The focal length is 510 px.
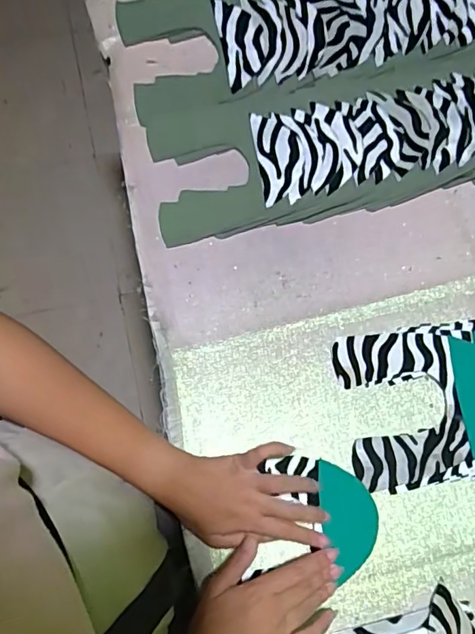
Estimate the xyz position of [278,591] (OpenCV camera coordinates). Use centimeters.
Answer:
(3.7, 22.9, 39.2)

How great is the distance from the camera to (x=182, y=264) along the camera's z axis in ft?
1.822

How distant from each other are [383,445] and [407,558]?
0.108 meters

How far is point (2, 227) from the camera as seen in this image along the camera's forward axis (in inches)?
56.89

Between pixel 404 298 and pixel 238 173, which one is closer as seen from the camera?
pixel 404 298

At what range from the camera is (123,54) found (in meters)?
0.647

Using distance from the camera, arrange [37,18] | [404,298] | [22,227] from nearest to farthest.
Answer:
[404,298], [22,227], [37,18]

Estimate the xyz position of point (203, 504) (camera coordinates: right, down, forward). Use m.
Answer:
(-0.025, 0.166, 0.429)

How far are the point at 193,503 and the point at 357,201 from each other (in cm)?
35.5

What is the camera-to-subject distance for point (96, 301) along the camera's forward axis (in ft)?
4.440

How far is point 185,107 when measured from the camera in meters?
0.621

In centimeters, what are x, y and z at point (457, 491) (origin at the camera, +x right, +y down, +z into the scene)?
(21.6, 17.1, 45.5)

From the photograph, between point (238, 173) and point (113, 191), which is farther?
point (113, 191)

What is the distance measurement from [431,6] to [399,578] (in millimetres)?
630

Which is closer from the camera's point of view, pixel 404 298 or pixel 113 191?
pixel 404 298

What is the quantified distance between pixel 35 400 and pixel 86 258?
106.8 centimetres

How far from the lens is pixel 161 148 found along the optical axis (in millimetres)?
605

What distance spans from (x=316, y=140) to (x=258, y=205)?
0.099 m

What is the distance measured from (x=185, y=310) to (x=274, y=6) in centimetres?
37.0

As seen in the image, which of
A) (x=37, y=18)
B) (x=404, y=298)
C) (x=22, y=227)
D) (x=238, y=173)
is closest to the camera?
(x=404, y=298)

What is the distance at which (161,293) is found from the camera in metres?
0.548

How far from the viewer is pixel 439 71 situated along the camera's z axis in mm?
606

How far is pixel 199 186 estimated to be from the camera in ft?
1.920
